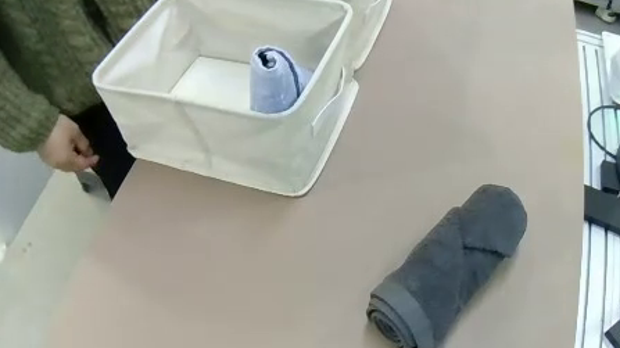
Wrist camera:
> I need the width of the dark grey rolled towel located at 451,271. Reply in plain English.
I'd put it at 78 millimetres.
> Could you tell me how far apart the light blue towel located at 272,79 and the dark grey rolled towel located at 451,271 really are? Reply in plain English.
Roughly 251 millimetres in a straight line.
